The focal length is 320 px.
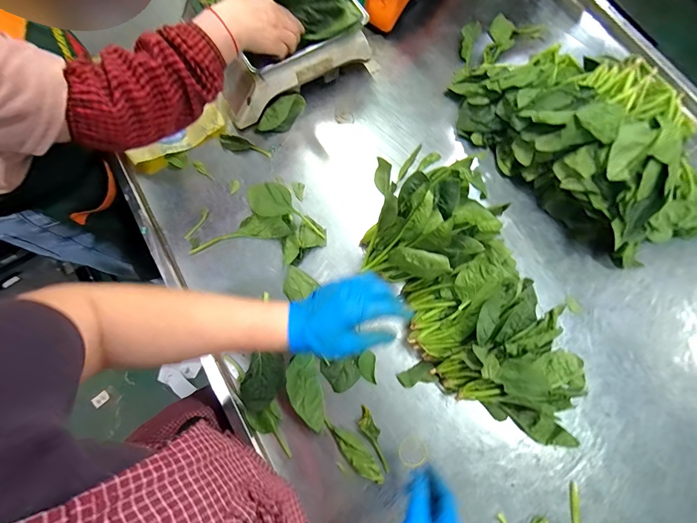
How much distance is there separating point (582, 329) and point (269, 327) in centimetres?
54.0

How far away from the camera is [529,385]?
462 millimetres

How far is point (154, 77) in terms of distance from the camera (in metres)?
0.41

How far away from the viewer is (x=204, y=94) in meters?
0.47

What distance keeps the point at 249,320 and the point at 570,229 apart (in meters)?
0.60

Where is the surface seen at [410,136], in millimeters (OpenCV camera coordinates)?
(128, -259, 656)

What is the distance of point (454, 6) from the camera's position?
31.73 inches

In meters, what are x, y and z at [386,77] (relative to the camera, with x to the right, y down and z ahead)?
(0.082, -0.399, 0.684)

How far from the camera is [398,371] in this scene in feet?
1.75

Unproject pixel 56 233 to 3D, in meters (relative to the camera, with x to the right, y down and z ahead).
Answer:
(-0.543, -0.052, 0.588)

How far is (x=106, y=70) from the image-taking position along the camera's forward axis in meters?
0.39

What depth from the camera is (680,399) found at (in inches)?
20.61

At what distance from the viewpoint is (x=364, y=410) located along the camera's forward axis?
0.51 meters

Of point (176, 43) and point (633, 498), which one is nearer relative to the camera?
point (176, 43)

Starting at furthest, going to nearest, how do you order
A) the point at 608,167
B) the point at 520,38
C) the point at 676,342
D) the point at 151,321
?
the point at 520,38, the point at 676,342, the point at 608,167, the point at 151,321

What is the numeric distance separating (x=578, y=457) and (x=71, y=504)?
25.27 inches

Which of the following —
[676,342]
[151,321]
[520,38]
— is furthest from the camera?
[520,38]

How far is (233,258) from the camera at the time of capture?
582 mm

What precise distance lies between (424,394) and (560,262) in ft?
1.15

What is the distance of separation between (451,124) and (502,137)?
0.358 feet

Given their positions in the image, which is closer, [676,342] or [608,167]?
[608,167]

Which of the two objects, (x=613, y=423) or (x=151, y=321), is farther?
(x=613, y=423)

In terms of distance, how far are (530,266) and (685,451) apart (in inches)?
14.31
